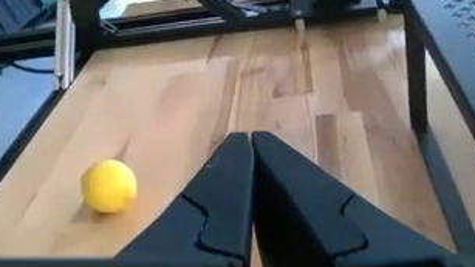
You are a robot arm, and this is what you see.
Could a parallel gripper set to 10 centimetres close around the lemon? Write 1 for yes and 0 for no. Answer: 1
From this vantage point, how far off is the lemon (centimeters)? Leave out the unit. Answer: 41.5
